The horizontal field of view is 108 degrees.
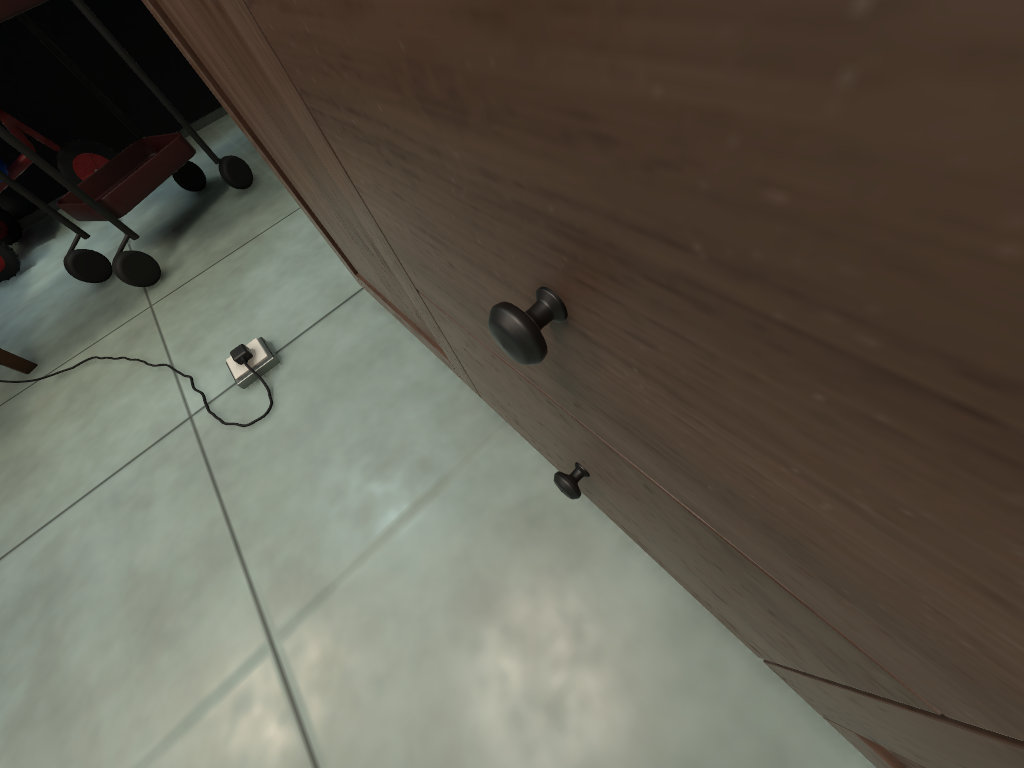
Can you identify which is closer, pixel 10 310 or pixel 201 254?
pixel 201 254

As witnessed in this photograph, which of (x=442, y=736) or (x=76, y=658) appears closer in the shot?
(x=442, y=736)

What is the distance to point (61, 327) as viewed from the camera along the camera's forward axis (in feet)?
3.894

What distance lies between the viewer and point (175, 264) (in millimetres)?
1236

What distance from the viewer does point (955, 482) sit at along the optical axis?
0.087 m

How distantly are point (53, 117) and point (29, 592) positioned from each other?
6.914 feet

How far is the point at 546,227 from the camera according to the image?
5.52 inches

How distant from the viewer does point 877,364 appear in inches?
3.21

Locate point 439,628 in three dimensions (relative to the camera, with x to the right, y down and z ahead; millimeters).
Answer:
(-101, 342, 518)

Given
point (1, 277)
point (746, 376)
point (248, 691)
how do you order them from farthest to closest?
point (1, 277)
point (248, 691)
point (746, 376)

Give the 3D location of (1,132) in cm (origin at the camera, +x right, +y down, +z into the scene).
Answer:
(-122.0, -60.1, 88.6)

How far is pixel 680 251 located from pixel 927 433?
0.069 metres

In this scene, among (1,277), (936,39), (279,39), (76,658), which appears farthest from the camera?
(1,277)

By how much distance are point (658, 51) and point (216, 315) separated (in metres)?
1.288

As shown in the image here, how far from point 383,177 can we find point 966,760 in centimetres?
44.4

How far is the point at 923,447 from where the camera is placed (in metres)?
0.087

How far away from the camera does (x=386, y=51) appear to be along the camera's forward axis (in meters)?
0.140

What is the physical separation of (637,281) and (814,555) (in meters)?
0.142

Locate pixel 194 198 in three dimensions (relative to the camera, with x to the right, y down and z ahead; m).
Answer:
(-1.273, -0.744, 1.486)

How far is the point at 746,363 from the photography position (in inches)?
4.36

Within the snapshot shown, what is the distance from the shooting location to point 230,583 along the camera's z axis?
619 millimetres

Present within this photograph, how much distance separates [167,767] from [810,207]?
34.59 inches

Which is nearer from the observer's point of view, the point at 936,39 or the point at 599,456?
the point at 936,39
